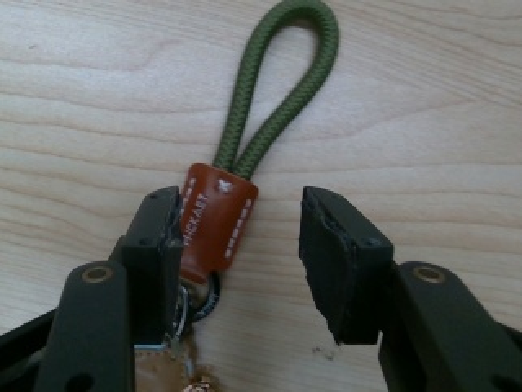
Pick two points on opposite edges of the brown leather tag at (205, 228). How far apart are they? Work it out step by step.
Actual size ≈ 3.8 cm
Edges: (186, 279), (226, 172)
Size in pixels = √((226 − 186)² + (279 − 172)²) = 114 px
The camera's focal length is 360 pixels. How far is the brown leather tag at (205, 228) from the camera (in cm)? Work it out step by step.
Depth = focal length × actual size / size in pixels = 360 × 3.8 / 114 = 12.0 cm
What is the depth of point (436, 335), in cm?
5.3
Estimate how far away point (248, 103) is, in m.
0.121
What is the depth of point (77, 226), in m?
0.131
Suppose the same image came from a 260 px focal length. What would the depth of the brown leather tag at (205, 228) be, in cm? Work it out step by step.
Depth = focal length × actual size / size in pixels = 260 × 3.8 / 114 = 8.7 cm
